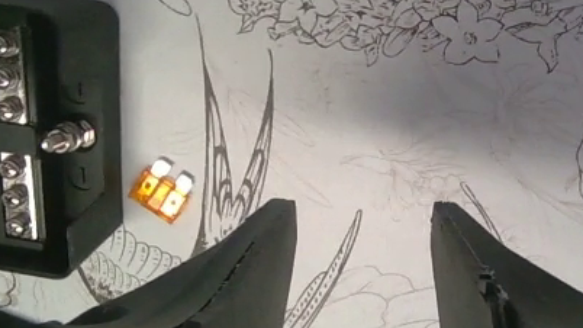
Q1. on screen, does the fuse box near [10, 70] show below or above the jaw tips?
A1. Above

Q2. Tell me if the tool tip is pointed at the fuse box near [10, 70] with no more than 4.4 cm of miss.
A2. No

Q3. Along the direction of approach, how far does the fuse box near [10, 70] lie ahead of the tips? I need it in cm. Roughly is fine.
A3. 4

